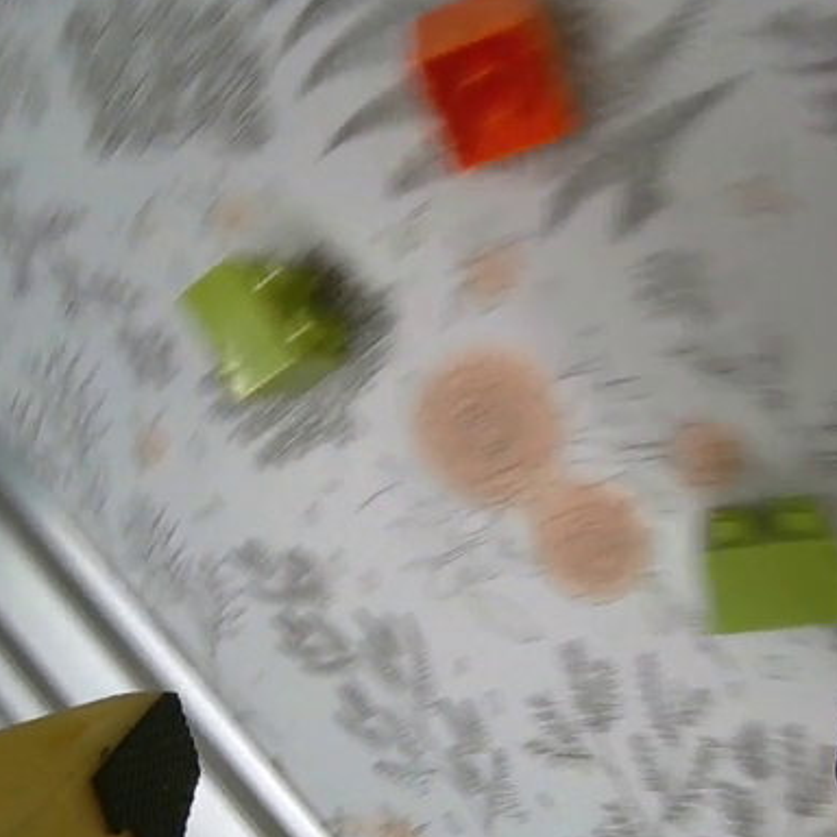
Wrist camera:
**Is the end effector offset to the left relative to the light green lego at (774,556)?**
Yes

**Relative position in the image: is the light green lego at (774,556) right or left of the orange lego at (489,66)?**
Right

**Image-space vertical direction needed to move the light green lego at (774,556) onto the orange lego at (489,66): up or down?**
Up

